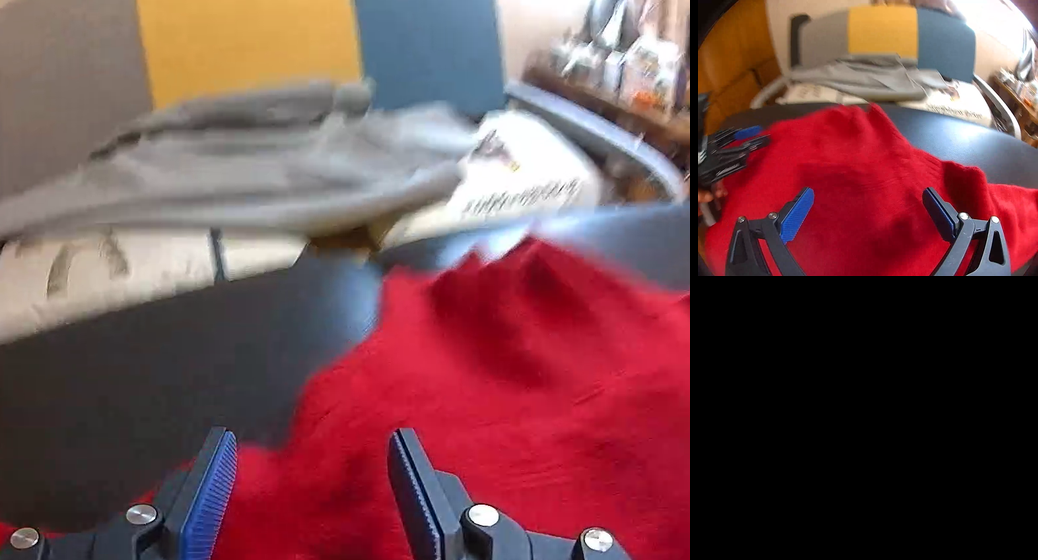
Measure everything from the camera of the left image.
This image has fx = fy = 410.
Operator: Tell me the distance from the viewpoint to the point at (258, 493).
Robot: 5.1 inches
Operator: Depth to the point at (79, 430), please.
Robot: 6.6 inches
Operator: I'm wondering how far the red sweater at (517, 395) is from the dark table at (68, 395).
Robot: 9.3 inches
